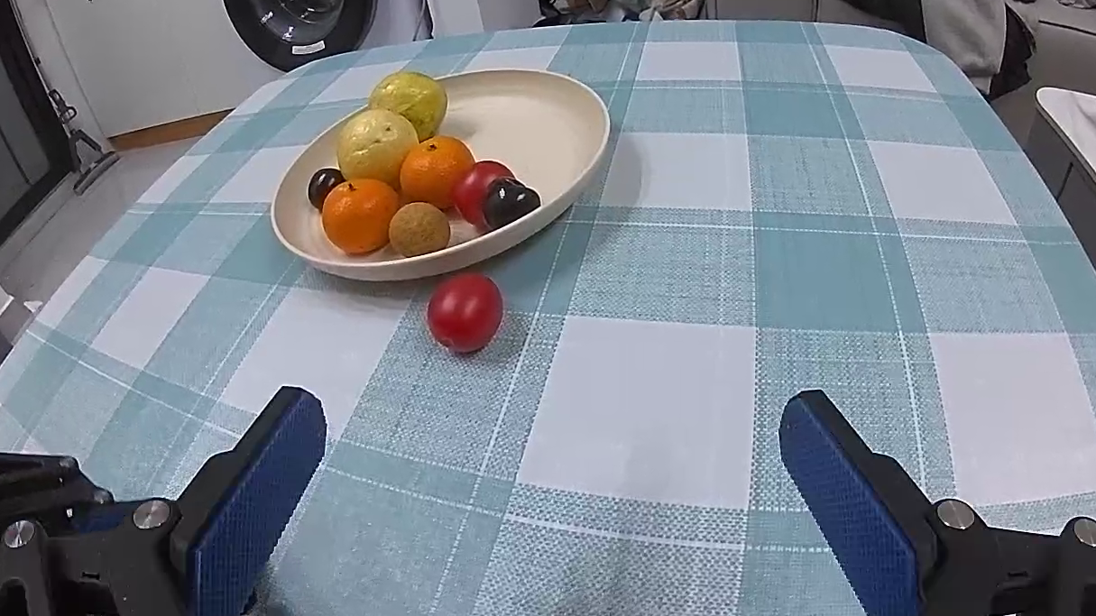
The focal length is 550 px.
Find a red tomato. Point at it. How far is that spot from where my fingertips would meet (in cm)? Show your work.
Where the fingertips would meet: pixel (558, 396), depth ≈ 12.9 cm
Red tomato: pixel (464, 310), depth ≈ 20.7 cm
Forward = object depth - fingertip depth = 20.7 - 12.9 = 7.8 cm
Right of the fingertips ≈ -3.5 cm
Down from the fingertips ≈ -1.1 cm
Distance = √(forward² + right² + down²) = √(7.8² + (-3.5)² + (-1.1)²) = 8.6 cm
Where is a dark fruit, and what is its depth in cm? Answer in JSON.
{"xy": [509, 200], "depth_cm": 23.8}
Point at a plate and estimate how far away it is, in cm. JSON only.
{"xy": [538, 123], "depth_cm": 34.3}
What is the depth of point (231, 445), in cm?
19.8
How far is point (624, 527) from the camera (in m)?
0.156
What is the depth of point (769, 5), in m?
0.839
